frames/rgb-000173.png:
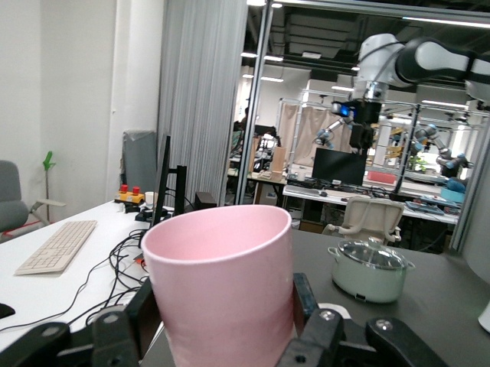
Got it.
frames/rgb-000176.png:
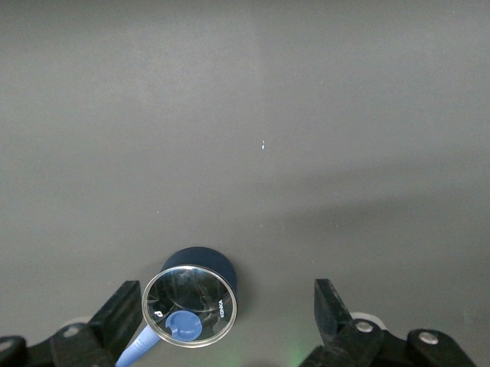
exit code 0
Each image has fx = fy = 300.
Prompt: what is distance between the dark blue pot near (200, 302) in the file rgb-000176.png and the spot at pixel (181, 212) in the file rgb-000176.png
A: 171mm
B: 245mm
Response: A

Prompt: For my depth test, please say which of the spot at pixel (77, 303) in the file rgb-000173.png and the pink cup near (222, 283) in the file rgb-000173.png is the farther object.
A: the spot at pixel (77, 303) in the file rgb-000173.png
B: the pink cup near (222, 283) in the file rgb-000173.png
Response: A

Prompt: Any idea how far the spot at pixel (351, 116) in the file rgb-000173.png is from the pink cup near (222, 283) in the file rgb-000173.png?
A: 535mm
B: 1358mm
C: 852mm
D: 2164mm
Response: C

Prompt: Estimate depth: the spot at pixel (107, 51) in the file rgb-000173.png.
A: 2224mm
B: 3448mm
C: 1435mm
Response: A

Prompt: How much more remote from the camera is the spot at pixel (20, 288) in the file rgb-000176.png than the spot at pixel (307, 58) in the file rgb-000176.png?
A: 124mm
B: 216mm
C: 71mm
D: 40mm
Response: A

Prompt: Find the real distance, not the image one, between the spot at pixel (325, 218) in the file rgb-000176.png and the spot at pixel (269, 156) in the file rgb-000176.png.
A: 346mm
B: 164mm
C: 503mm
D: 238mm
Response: B

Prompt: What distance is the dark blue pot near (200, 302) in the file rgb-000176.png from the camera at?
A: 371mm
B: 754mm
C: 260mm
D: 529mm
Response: D

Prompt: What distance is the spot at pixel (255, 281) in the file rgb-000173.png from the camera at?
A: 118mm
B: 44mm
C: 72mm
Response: A

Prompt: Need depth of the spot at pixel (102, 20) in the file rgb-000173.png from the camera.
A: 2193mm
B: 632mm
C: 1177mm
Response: A

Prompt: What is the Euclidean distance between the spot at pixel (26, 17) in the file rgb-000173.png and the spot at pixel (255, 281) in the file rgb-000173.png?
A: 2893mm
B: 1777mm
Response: A

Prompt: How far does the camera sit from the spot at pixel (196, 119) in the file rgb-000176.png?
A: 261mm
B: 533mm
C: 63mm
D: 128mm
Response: B

